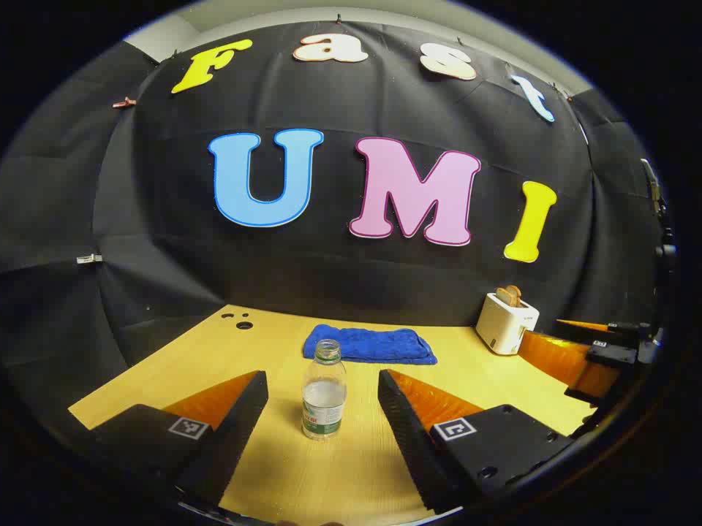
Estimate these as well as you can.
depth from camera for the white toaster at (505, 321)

23.5 inches

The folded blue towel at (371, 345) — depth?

23.2 inches

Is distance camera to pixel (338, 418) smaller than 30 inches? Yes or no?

yes

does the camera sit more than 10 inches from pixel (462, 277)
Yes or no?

yes

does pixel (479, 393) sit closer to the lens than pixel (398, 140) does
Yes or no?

yes

